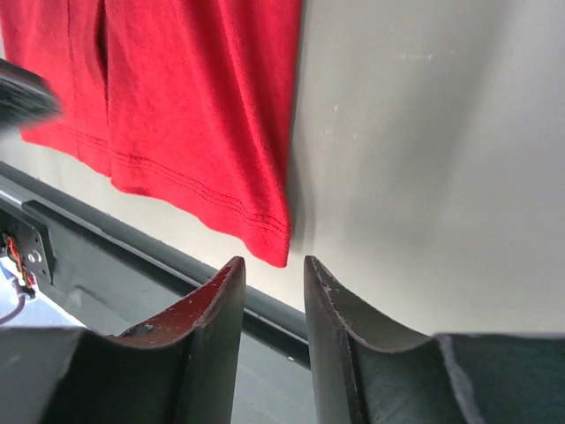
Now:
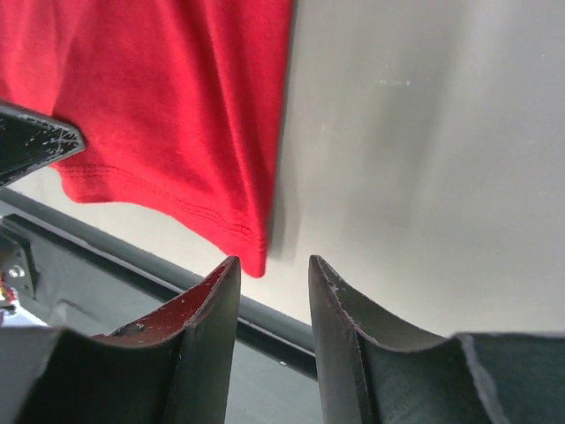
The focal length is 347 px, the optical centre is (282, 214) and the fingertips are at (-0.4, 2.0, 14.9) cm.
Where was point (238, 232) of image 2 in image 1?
[259, 222]
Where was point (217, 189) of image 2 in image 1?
[236, 176]
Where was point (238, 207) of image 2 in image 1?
[259, 194]
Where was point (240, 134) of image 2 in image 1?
[255, 117]
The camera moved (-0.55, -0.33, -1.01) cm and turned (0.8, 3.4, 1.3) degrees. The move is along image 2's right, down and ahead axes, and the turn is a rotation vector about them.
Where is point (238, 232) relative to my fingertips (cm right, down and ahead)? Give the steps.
In image 1: (259, 222)
Lens distortion: small
Without the rotation = (259, 222) rotated by (-0.8, -3.4, -1.3) degrees = (238, 228)
Shift in y = 228 − 232 = -4 px, too small to triangulate
Depth by eye ≈ 19.9 cm
Right of the camera = (x − centre x) × depth ÷ focal length = (238 − 282) × 19.9 ÷ 347 = -2.5 cm
Down from the camera = (y − centre y) × depth ÷ focal length = (232 − 214) × 19.9 ÷ 347 = 1.0 cm
From the fingertips = (right, down, depth) − fingertips = (-2.5, 1.0, 19.9) − (-0.4, 2.0, 14.9) = (-2.1, -1.0, 5.0) cm
Between the fingers? no
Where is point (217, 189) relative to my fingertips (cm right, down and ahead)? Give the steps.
In image 1: (236, 176)
Lens distortion: small
Without the rotation = (236, 176) rotated by (-0.8, -3.4, -1.3) degrees = (214, 182)
Shift in y = 182 − 189 = -7 px, too small to triangulate
Depth by eye ≈ 19.6 cm
Right of the camera = (x − centre x) × depth ÷ focal length = (217 − 282) × 19.6 ÷ 347 = -3.7 cm
Down from the camera = (y − centre y) × depth ÷ focal length = (189 − 214) × 19.6 ÷ 347 = -1.4 cm
From the fingertips = (right, down, depth) − fingertips = (-3.7, -1.4, 19.6) − (-0.4, 2.0, 14.9) = (-3.3, -3.4, 4.7) cm
Between the fingers? no
